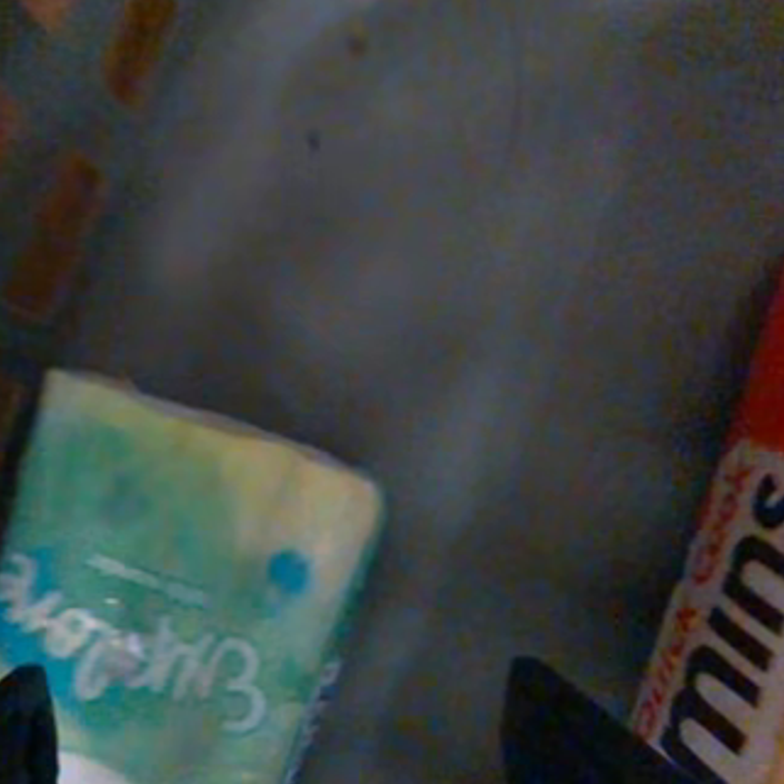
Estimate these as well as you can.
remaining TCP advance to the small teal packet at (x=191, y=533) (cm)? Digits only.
2.8

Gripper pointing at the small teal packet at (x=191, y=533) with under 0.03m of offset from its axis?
Yes

